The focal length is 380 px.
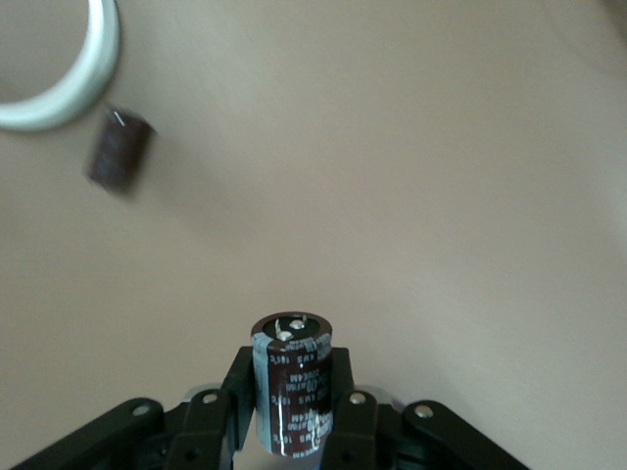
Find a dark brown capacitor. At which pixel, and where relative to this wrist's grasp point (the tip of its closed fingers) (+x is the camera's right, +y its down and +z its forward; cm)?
(290, 385), offset (0.1, -1.2, -3.5)

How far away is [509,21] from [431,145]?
121 millimetres

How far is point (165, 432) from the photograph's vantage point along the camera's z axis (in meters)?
0.109

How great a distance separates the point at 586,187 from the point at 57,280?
47.3cm

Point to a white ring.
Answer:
(70, 84)

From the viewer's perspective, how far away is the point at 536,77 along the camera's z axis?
0.322m

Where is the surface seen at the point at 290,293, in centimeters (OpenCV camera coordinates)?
(-2.3, 4.8, 33.6)

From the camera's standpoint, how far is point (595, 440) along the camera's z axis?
36.1 cm

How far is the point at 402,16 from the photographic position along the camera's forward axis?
31.3 centimetres

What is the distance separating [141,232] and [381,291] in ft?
0.707

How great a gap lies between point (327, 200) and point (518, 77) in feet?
0.635

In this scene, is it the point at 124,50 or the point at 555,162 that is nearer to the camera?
the point at 124,50

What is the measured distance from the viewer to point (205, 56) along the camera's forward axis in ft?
1.024

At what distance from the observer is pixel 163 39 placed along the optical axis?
310 mm

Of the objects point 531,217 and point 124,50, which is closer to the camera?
point 124,50

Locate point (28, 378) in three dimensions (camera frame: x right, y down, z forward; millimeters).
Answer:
(-258, 125, 337)

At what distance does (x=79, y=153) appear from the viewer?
12.50 inches

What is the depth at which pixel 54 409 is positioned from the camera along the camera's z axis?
1.118ft

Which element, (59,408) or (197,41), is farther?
(59,408)
